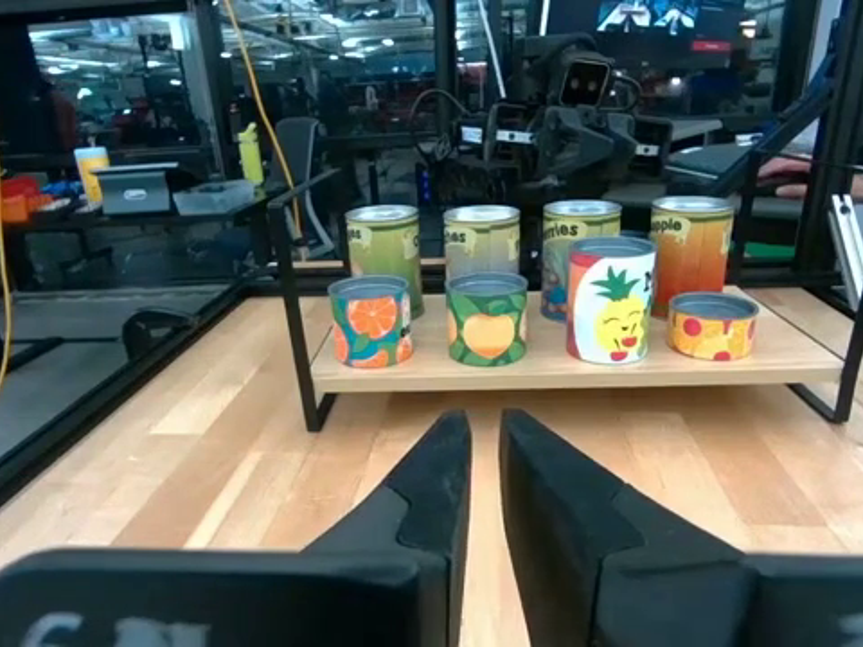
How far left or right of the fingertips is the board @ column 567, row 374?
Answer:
Right 0.095 m
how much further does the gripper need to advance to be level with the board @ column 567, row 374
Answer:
0.305 m
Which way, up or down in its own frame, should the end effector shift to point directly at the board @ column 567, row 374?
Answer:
Down
